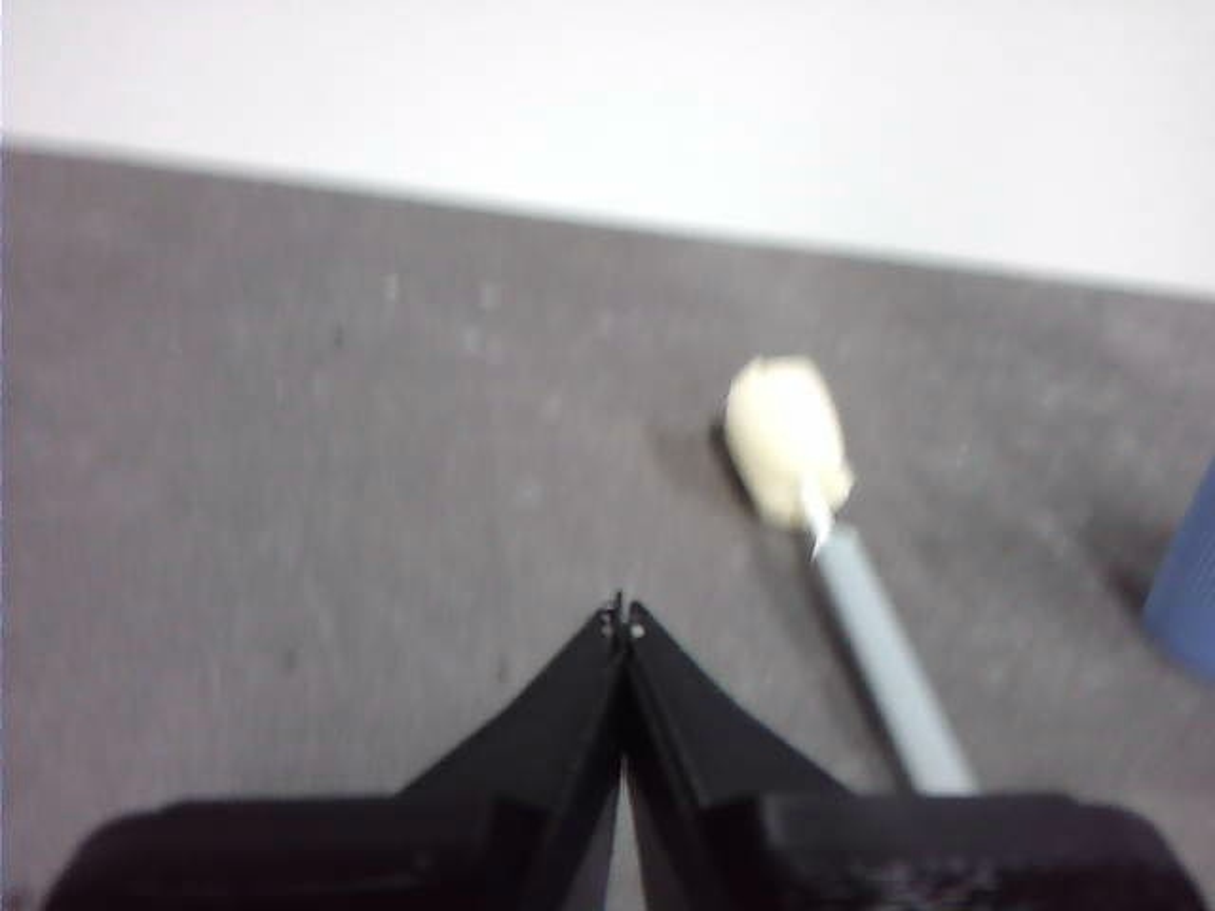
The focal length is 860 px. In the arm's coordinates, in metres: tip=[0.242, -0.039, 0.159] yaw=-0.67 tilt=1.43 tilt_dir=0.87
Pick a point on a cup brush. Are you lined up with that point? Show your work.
Cup brush: pixel (836, 551)
Where the gripper would land if it went straight down: below the image
Offset right in the image ≈ 0.120 m
Offset up in the image ≈ 0.211 m
Image right, in the arm's axes = (cos(yaw), sin(yaw)) = (cos(-0.67), sin(-0.67)) = (0.784, -0.621)
Image up, in the arm's axes = (-sin(yaw), cos(yaw)) = (0.621, 0.784)
Move = offset right · image right + offset up · image up = 0.120 · (0.784, -0.621) + 0.211 · (0.621, 0.784) = (0.225, 0.091) m
Target = tip + move = (0.242, -0.039) + (0.225, 0.091) = (0.467, 0.052) m
Distance to move = √(0.225² + 0.091²) = 0.243 m
Lined up (within 0.02 m)? 0.243 ≥ 0.02, so no
